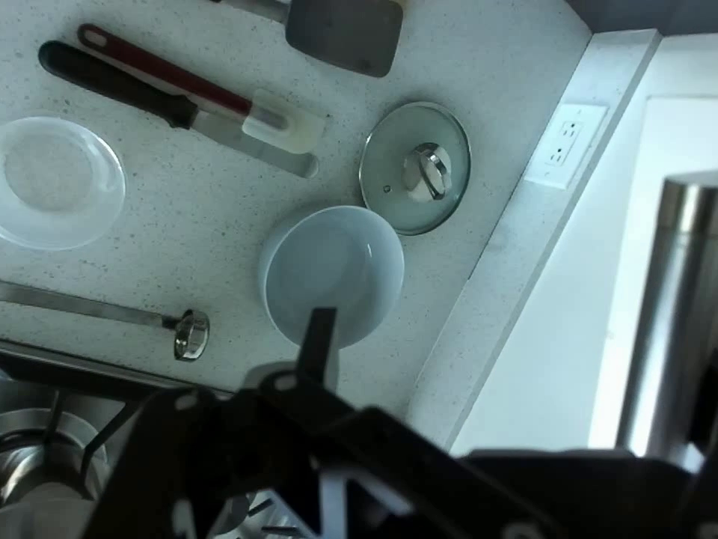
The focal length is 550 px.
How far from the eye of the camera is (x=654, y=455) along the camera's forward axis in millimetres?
128

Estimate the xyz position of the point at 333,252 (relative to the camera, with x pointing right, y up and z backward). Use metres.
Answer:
(-0.031, 0.021, -0.688)

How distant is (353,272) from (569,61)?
45.0 cm

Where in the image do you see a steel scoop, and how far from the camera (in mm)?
(71,303), 564 mm

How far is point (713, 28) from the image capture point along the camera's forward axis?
662mm

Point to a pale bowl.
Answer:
(324, 263)

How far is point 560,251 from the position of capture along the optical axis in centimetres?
73.3

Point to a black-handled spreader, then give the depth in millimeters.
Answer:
[116, 83], 511 millimeters

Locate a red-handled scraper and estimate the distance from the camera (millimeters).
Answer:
(167, 71), 536 millimeters

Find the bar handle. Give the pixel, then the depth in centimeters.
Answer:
[672,337], 12.3 centimeters

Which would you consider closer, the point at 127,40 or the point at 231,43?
the point at 127,40

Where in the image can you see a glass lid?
(392,198)

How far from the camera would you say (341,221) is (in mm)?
654

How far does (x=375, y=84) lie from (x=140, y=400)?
0.443 metres

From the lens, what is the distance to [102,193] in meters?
0.546

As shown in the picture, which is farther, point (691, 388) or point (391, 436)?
point (691, 388)

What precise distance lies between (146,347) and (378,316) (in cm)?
27.0

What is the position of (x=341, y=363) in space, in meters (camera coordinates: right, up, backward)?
(-0.024, -0.129, -0.753)

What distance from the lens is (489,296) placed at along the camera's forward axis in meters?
0.784

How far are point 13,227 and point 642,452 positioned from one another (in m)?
0.556

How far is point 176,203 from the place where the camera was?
1.919 feet

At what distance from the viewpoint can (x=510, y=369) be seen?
0.730 metres

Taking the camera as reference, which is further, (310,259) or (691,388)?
(310,259)
